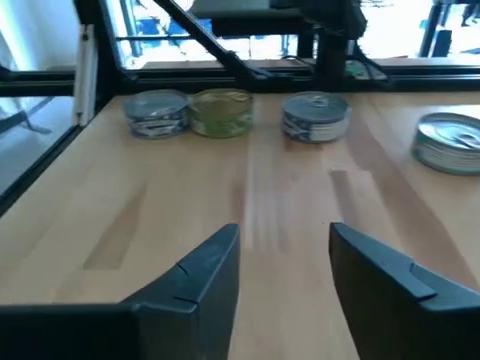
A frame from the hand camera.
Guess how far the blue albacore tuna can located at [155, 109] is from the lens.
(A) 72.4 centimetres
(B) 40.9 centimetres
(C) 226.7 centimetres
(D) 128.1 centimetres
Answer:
(B)
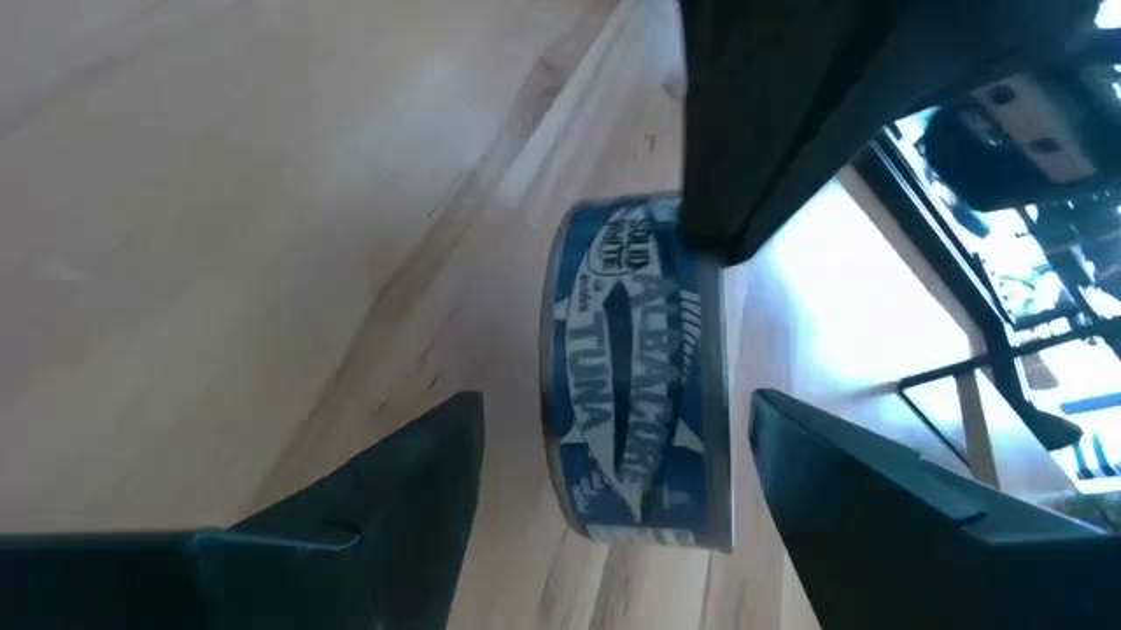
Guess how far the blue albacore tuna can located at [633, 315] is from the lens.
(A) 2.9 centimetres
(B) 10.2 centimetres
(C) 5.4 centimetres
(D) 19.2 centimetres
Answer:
(B)
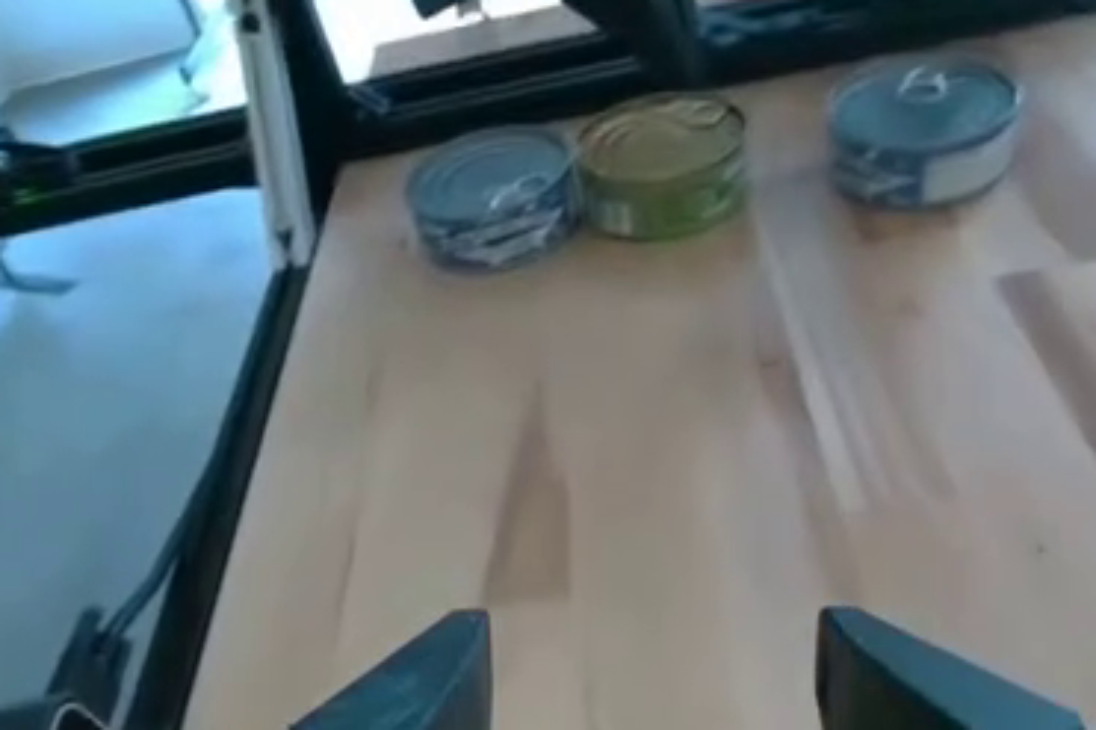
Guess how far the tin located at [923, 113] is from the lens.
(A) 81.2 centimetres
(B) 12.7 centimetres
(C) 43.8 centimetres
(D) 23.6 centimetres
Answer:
(C)
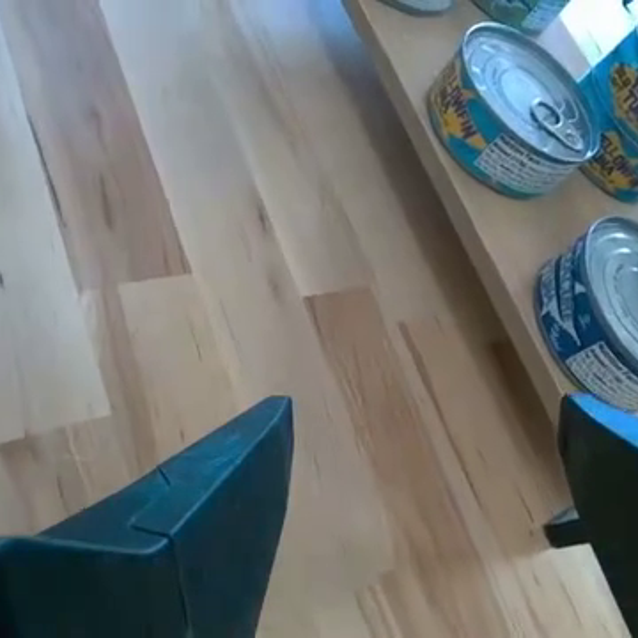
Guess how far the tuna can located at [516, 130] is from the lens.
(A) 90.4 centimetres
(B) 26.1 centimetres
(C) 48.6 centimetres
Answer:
(B)
